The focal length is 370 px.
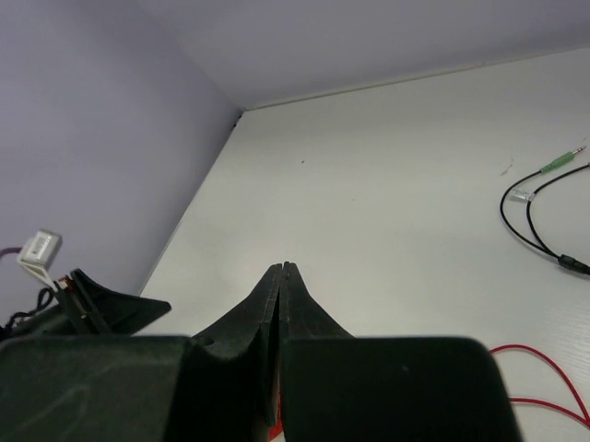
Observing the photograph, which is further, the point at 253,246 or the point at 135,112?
the point at 135,112

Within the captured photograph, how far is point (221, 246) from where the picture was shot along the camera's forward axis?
69.5 cm

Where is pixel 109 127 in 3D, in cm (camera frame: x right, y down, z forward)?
(-39.6, -20.4, 76.4)

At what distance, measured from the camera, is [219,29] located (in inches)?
28.97

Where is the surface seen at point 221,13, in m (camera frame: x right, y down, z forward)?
(-0.144, -0.404, 0.692)

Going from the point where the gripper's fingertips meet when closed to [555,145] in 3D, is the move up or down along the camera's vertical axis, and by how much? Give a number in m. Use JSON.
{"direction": "up", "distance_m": 0.108}

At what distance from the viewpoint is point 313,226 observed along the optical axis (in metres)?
0.575

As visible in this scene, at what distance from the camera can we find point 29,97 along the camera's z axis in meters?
0.666

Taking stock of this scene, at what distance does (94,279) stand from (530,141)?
0.823 meters

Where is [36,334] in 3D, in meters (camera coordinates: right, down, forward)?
(-0.269, 0.115, 0.371)

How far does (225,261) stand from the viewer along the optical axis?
665 mm

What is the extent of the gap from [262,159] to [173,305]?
0.340m

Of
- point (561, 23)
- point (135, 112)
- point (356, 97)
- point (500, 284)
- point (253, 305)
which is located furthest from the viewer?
point (135, 112)

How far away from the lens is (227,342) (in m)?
0.072

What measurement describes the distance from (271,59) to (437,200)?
0.476 meters

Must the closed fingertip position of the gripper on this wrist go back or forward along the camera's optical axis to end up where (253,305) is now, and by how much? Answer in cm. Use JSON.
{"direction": "back", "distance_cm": 5.2}

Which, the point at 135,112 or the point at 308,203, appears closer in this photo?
the point at 308,203

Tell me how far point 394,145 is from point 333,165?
109mm

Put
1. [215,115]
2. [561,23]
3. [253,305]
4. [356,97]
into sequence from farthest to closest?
[215,115]
[356,97]
[561,23]
[253,305]

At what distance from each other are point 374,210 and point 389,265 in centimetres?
9.3

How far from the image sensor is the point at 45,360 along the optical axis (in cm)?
3.2

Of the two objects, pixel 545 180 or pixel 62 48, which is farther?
pixel 62 48

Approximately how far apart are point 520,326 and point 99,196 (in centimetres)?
77.6

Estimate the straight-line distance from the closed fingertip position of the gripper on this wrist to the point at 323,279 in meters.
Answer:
0.369

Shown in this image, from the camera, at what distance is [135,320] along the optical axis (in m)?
0.438

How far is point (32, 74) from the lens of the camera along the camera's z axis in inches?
26.21

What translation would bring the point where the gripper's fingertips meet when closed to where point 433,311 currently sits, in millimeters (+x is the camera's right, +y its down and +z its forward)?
(155, 77, 248)
